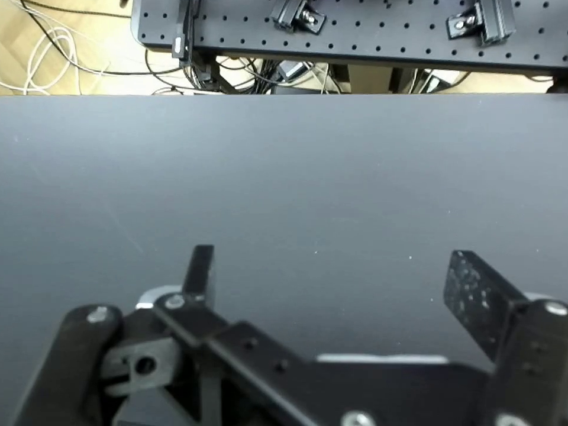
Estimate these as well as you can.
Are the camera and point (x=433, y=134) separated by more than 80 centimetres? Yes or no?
no
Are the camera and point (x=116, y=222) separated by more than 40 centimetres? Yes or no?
yes
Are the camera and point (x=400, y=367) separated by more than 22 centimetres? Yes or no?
no
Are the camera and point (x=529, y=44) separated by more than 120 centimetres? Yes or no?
no
